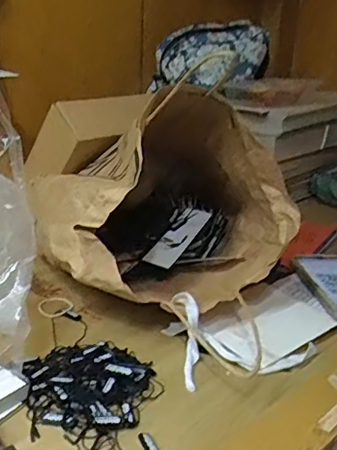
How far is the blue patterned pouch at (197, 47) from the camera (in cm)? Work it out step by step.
Endpoints: (155, 59), (269, 48)
Physical size ≈ 20.6 cm
Size in the image = sqrt((269 - 155)^2 + (59 - 48)^2) = 115 px
Focal length ≈ 530 px
Depth = focal length * physical size / size in the image = 530 * 20.6 / 115 = 94.9 cm
